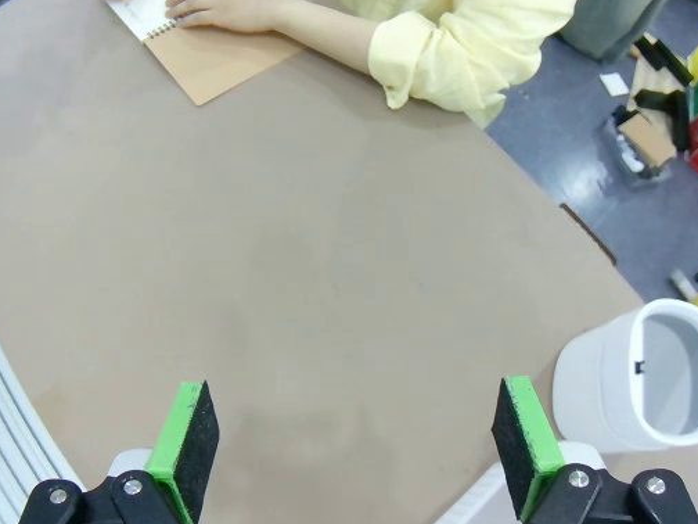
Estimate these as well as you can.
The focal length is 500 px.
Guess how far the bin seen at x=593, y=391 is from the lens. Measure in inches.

It's about 16.2 in away.

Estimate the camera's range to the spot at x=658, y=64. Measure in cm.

The spot at x=658, y=64 sits about 208.8 cm away.

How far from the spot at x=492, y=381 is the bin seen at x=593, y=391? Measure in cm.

Approximately 10.8 cm.

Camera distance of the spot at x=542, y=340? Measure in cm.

Its depth is about 51.1 cm.

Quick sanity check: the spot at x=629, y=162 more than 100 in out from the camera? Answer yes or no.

No.

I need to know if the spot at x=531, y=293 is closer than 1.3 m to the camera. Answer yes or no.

Yes.

